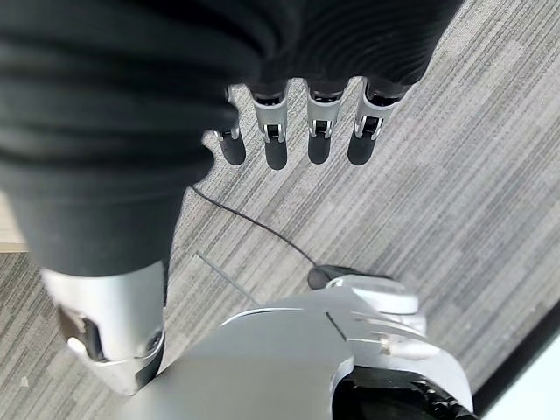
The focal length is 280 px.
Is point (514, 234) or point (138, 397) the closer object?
point (138, 397)

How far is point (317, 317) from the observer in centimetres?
12.6

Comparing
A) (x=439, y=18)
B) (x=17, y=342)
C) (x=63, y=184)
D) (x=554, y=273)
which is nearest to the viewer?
(x=63, y=184)

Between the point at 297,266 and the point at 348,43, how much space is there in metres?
0.566

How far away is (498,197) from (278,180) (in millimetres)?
446

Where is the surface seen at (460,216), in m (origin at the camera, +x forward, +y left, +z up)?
(0.563, -0.395, 0.016)

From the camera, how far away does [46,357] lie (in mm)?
716

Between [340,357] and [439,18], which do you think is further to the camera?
[340,357]

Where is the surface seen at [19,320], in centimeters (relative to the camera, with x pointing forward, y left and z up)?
(73.4, 66.4, -25.9)

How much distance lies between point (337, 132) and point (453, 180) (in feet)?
0.848

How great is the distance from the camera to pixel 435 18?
0.070 metres

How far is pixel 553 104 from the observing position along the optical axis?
541 mm

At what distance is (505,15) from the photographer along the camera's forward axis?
565 millimetres

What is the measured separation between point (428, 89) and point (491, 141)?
0.542 ft

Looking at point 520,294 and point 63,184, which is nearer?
point 63,184

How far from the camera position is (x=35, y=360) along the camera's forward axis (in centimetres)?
72.2

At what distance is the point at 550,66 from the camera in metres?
0.544

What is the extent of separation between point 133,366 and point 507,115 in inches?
29.81

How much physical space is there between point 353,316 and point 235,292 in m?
0.533

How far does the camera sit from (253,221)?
2.095ft

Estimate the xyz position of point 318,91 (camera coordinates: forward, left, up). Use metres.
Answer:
(0.133, -0.025, 0.064)

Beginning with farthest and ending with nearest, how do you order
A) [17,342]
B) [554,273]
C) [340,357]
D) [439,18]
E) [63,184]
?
[17,342] > [554,273] > [340,357] > [439,18] > [63,184]

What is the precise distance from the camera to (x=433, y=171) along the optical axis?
1.889 feet
